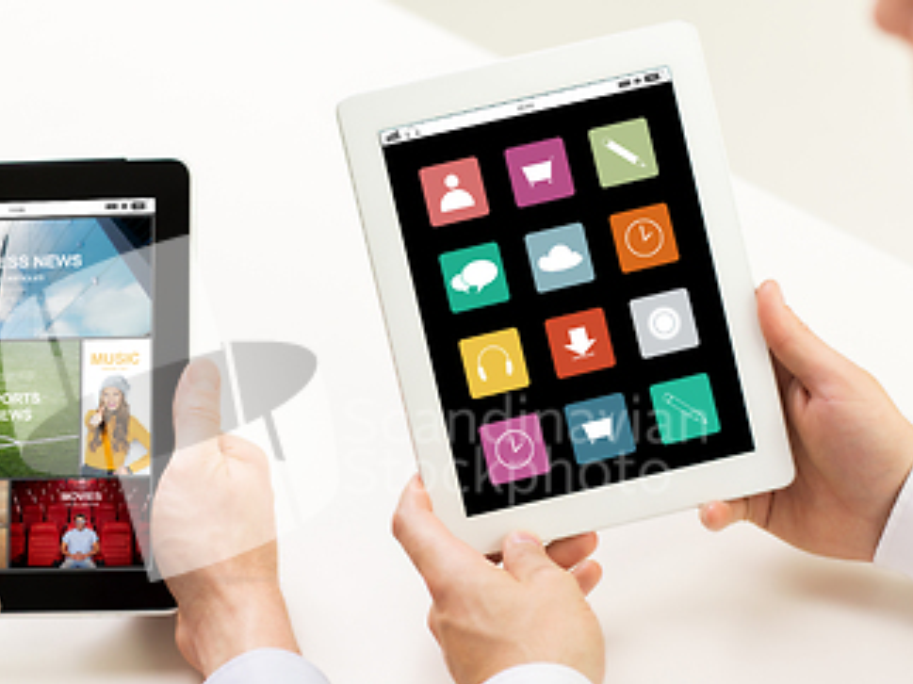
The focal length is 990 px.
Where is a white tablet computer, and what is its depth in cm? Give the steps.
Pixel: (566, 289)
Endpoints: (504, 63), (628, 515)
Span in pixels = sqrt((628 - 504)^2 + (515 - 63)^2) = 469 px
Real span ≈ 23.5 cm
Depth = focal length * real span / span in pixels = 990 * 23.5 / 469 = 49.6 cm
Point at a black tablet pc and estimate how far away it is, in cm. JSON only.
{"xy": [21, 366], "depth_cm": 54.0}
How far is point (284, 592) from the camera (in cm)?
56.2
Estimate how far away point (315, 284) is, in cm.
61.5
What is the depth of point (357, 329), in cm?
60.7
